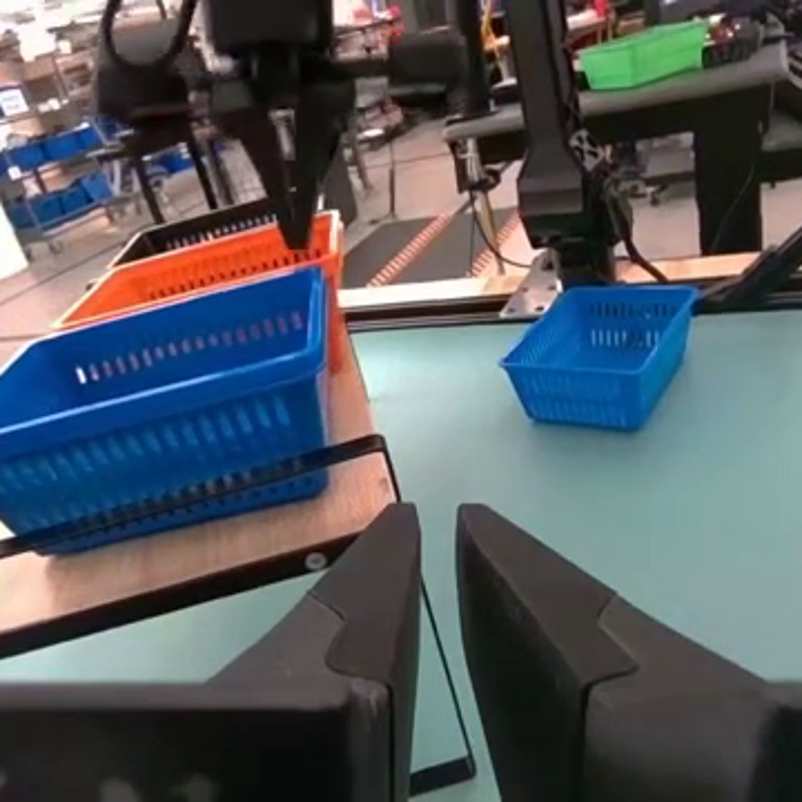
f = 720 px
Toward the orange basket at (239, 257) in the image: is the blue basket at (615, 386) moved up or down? up
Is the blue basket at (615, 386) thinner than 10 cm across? no
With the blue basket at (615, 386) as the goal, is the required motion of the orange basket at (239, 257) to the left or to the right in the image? right
